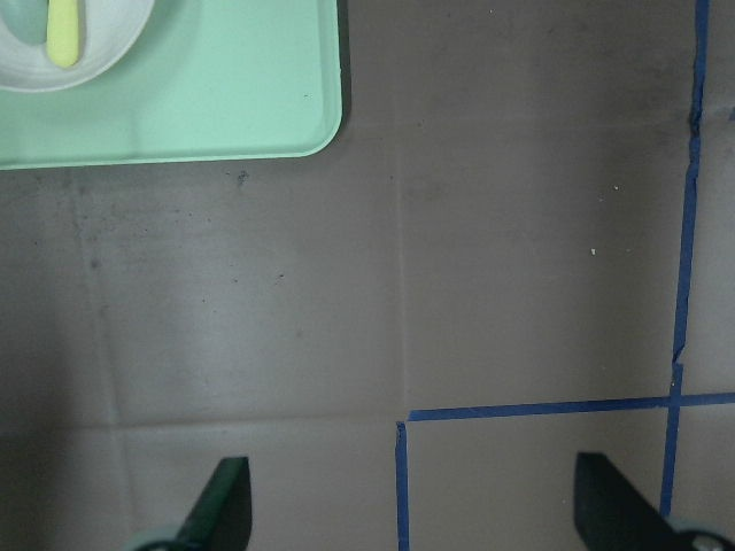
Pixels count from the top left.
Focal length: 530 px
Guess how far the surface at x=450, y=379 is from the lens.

45.1 cm

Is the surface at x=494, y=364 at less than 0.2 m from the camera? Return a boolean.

false

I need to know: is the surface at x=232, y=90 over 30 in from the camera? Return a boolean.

false

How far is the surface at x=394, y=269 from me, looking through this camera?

42.9 cm

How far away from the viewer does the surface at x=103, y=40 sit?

38.4 cm

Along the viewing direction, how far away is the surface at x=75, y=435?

45.3 cm

